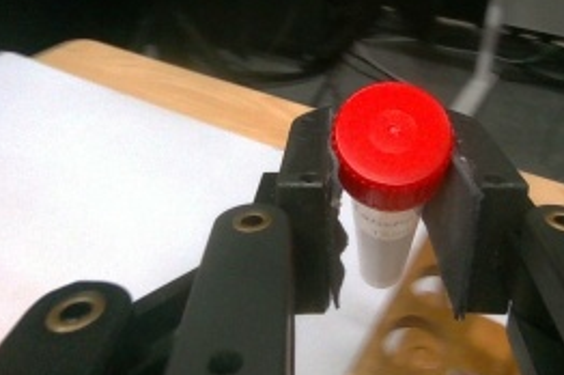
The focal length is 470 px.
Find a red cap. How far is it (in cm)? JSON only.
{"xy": [390, 128], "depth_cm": 7.0}
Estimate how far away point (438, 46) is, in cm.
202.8
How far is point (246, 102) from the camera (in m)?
0.516
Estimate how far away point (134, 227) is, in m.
0.339
